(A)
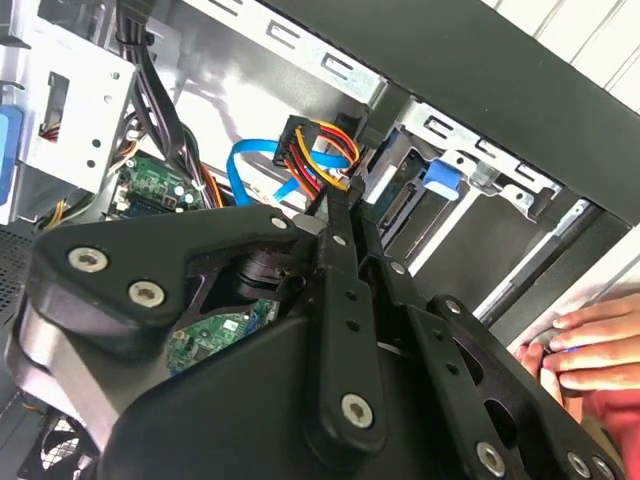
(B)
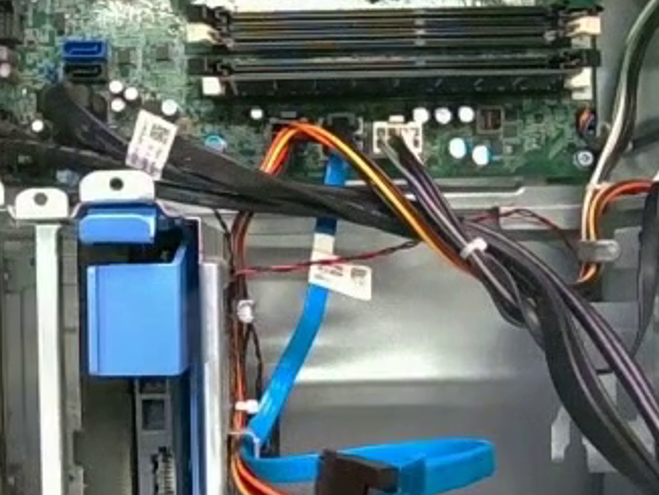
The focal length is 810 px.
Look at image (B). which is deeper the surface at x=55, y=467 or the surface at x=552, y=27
The surface at x=552, y=27 is the more distant one.
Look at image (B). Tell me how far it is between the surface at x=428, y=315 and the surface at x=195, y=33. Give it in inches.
That's roughly 6.0 inches.
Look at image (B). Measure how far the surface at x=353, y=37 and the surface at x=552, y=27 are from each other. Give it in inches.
Close to 3.1 inches.
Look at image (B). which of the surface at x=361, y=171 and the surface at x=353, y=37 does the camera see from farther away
The surface at x=353, y=37.
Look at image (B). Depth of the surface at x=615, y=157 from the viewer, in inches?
12.9 inches or so.
